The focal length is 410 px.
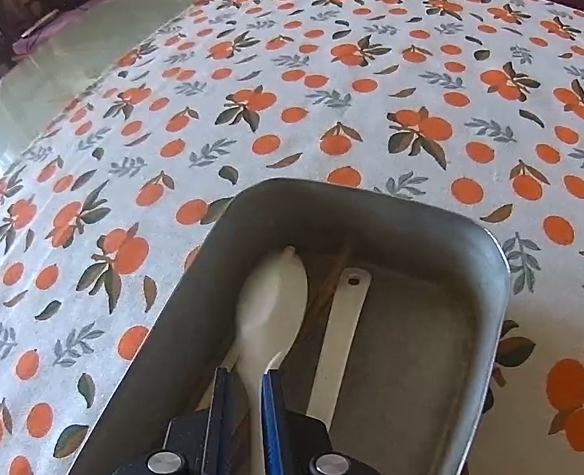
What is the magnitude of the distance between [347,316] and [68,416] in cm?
15.8

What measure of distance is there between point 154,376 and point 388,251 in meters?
0.119

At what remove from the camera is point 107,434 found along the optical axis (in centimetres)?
13.1

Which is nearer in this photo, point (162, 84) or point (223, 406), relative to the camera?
point (223, 406)

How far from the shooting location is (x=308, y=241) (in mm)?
210

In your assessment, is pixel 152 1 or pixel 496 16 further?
pixel 152 1

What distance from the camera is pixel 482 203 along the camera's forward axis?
0.228 m

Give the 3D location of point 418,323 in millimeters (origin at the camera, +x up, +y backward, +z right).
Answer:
(-39, -188, 61)

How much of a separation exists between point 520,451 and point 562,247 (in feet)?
0.381

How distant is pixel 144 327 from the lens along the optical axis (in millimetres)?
215

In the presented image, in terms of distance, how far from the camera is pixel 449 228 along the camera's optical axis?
16.3 cm

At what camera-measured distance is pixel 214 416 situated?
9.3 cm

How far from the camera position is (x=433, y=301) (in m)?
0.192

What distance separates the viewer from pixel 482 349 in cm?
15.3

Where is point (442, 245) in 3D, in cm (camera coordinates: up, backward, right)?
(-0.2, -17.2, 6.6)

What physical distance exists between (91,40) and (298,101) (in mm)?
458

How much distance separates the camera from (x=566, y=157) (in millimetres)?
240

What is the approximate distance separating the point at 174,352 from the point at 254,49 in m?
0.335

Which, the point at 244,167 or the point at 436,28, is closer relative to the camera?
the point at 244,167

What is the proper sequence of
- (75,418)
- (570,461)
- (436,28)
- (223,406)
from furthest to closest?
(436,28) → (75,418) → (570,461) → (223,406)

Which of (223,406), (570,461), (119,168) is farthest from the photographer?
(119,168)

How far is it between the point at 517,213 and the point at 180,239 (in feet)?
0.671

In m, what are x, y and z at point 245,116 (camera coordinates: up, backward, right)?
(0.096, -0.318, -0.035)
